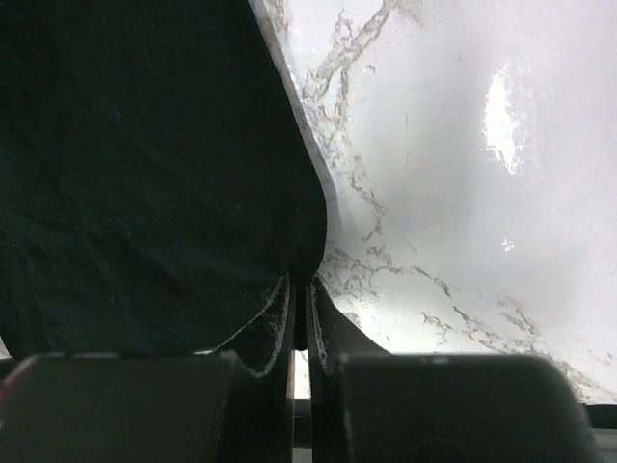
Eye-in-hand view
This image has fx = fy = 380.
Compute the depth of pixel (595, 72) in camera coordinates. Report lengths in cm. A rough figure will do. 9 centimetres
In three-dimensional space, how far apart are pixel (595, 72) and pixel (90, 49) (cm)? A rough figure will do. 15 centimetres
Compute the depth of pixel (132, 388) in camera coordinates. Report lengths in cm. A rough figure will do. 3 centimetres
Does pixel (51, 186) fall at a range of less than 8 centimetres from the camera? no
